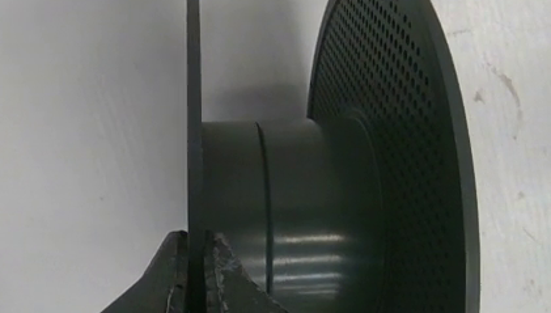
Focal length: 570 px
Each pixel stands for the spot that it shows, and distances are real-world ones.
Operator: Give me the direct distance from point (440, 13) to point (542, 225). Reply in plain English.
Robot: Straight line: 13.2 centimeters.
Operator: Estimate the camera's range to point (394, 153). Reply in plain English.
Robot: About 17.1 centimeters.
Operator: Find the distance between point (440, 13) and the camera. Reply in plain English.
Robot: Maybe 31.3 centimeters.
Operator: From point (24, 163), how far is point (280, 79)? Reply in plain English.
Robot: I get 16.7 centimeters.
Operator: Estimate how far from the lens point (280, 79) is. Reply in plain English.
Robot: Roughly 32.3 centimeters from the viewpoint.
